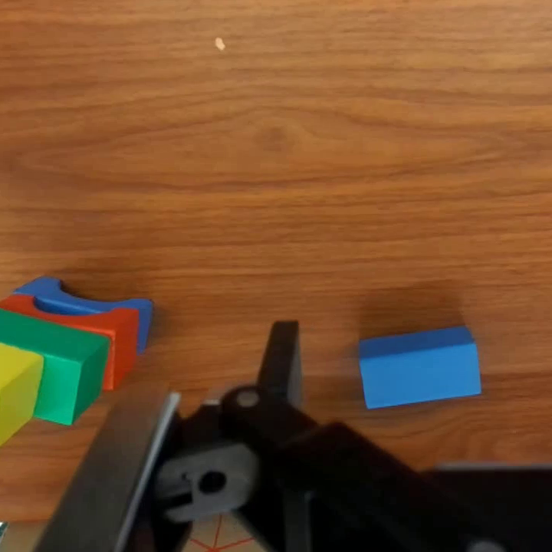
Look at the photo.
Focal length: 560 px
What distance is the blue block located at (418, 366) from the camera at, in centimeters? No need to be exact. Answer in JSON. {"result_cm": 28}
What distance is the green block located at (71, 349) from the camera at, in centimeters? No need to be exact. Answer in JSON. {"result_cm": 23}
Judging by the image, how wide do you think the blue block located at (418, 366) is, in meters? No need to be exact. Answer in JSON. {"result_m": 0.04}
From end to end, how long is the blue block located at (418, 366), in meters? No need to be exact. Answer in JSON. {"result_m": 0.06}
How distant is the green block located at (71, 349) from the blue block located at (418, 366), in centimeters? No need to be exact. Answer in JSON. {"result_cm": 16}
